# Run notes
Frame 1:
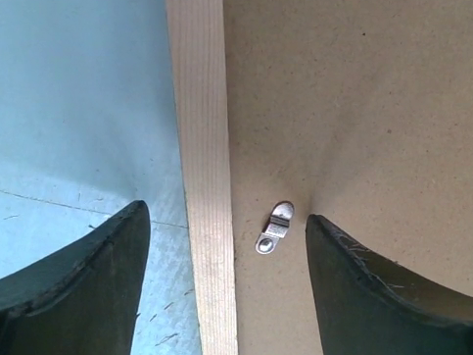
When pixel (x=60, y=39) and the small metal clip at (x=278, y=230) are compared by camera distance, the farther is the small metal clip at (x=278, y=230).
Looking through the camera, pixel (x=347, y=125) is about 15.0 cm away.
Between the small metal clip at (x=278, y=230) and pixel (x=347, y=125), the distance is 4.7 cm.
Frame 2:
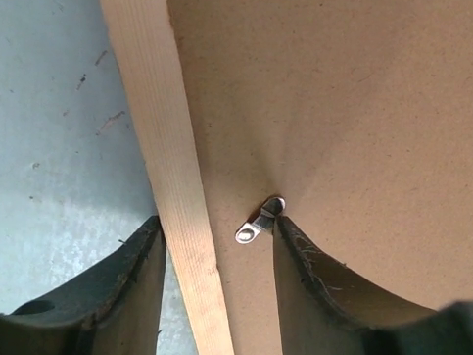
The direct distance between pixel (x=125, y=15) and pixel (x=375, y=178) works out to 10.4 cm.
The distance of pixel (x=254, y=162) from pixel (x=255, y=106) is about 2.0 cm.
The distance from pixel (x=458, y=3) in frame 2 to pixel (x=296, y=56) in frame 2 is 5.0 cm.
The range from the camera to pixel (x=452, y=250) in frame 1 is 18.3 cm.
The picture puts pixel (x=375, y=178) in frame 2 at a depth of 15.7 cm.
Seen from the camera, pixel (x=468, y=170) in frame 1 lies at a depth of 16.6 cm.
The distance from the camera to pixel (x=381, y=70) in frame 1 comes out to 14.2 cm.
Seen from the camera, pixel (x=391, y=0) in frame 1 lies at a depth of 13.2 cm.
